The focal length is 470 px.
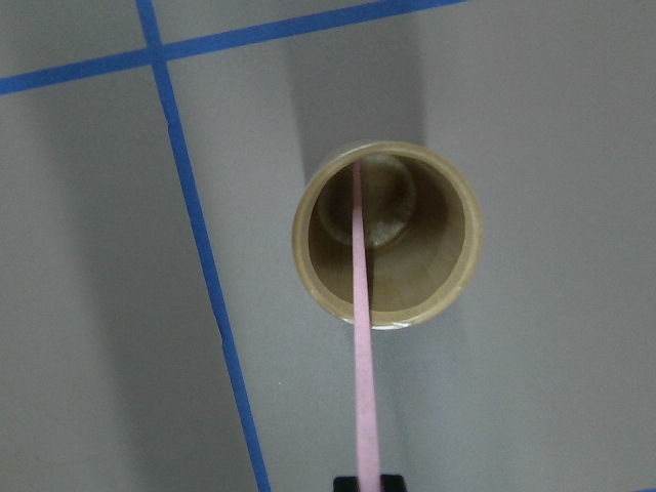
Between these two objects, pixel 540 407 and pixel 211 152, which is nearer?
pixel 211 152

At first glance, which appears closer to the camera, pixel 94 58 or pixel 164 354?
pixel 94 58

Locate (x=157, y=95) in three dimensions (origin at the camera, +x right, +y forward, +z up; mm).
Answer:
(-113, 313, 98)

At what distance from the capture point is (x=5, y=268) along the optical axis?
343 millimetres

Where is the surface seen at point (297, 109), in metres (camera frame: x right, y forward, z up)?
(-0.021, 0.315, 0.090)

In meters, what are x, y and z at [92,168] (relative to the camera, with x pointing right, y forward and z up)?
(-0.162, 0.325, 0.052)

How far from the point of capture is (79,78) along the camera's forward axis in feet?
1.017

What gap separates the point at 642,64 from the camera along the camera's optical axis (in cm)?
30.6

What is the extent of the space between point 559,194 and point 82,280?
34.4cm

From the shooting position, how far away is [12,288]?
34.7cm

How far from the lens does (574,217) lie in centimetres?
33.1

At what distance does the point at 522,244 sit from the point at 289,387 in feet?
0.665

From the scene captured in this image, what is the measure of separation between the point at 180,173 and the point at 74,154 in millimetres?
73

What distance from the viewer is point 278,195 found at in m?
0.329

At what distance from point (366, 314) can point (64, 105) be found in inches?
10.14

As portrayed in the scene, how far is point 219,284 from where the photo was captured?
34.5 centimetres

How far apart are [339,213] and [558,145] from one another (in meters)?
0.159

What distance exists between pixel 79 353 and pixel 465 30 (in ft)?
1.173

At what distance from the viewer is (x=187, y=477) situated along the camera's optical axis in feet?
1.267

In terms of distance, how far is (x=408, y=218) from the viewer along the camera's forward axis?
27.7 centimetres

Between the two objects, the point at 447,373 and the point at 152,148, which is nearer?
the point at 152,148
